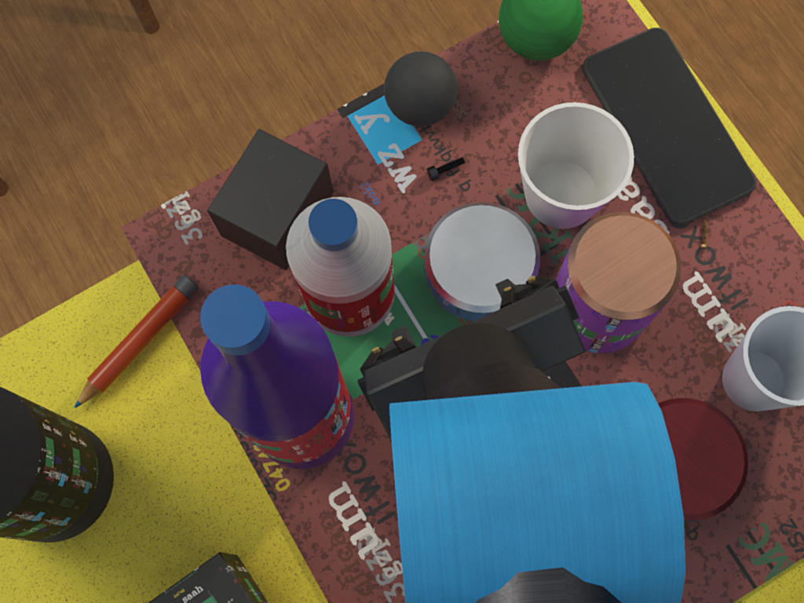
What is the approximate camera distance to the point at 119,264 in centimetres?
172.9

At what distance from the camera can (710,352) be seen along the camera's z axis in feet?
2.58

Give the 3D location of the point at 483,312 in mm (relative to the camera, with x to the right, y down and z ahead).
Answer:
(59, 8, 766)

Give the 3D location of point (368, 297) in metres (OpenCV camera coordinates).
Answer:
(-0.022, -0.003, 0.708)

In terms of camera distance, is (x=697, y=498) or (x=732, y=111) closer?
(x=697, y=498)

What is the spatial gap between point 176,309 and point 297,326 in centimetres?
24.2

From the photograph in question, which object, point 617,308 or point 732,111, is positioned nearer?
point 617,308

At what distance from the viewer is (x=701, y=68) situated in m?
1.80

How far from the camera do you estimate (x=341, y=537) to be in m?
0.76

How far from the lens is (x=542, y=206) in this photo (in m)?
0.76

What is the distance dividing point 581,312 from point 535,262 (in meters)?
0.07

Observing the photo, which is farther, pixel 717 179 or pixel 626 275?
pixel 717 179

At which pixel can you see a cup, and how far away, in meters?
(573, 162), 0.823 meters

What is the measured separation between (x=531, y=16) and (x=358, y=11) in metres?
1.10

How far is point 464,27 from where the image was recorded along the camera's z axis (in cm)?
183.1

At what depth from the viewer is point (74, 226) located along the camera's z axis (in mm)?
1747

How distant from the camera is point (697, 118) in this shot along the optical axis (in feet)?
2.71

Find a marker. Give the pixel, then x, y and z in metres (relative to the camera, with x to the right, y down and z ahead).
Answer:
(138, 338), at (-0.194, 0.027, 0.780)

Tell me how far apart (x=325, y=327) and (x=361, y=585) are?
0.19m
